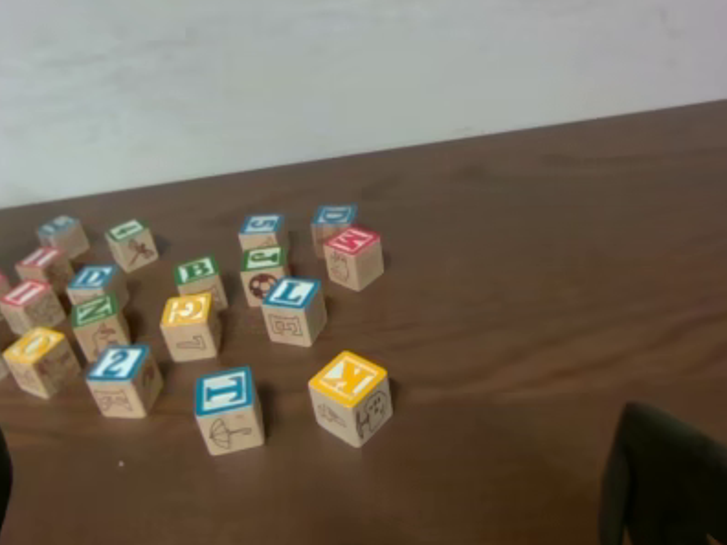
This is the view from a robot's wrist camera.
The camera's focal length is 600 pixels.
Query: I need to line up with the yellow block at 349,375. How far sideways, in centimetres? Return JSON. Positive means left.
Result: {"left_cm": -2.5}
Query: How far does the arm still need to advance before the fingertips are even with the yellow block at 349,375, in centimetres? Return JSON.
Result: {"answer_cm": 17.6}
